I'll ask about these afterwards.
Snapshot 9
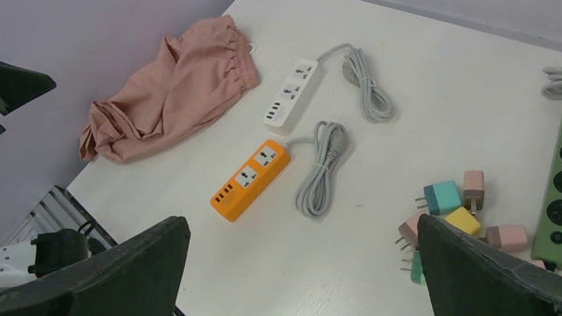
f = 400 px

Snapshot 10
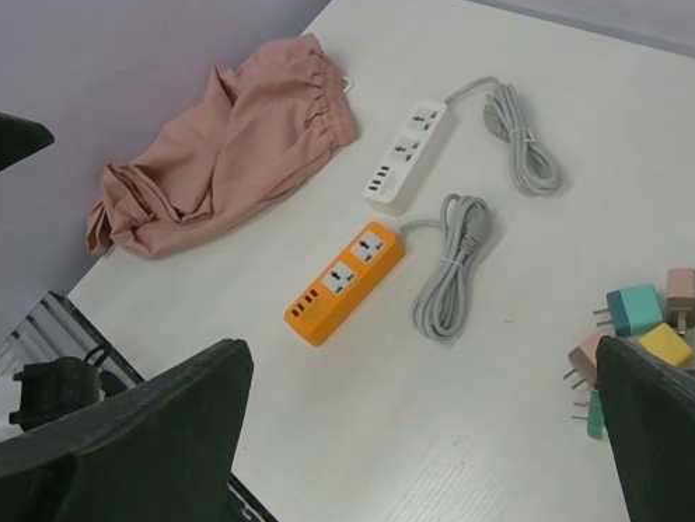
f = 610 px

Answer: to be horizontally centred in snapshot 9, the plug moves left.
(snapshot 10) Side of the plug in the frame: right.
